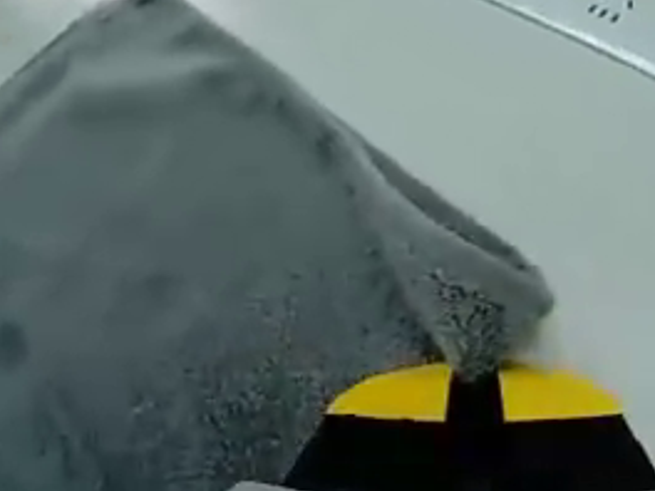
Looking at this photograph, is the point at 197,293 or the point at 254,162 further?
the point at 254,162

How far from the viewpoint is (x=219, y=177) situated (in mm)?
187

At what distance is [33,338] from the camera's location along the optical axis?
0.17 meters

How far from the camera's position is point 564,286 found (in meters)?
0.15

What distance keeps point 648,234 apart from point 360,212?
0.09m

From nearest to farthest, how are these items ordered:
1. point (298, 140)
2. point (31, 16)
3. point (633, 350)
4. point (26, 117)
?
1. point (633, 350)
2. point (298, 140)
3. point (26, 117)
4. point (31, 16)

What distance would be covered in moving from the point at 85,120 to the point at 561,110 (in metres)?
0.21

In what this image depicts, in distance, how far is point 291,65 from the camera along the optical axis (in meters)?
0.24

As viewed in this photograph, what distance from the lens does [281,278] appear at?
15.6cm

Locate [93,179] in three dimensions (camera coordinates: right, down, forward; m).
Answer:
(-0.101, -0.022, 0.208)

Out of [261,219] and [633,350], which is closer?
[633,350]

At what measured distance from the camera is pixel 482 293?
12.6 cm

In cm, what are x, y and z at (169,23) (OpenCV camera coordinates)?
(-9.6, -11.9, 27.3)

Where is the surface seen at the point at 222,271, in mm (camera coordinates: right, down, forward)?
(-33, 9, 165)

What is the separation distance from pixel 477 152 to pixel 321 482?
0.453 feet

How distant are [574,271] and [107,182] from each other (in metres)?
0.18

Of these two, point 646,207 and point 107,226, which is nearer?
point 646,207

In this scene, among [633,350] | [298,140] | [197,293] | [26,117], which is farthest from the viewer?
[26,117]

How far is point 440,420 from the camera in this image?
91 mm

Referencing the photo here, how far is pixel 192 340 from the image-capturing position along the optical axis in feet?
0.51

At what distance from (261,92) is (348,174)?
0.219 ft

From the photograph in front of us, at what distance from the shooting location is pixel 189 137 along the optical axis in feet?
0.67

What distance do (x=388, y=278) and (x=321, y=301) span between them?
2.0cm
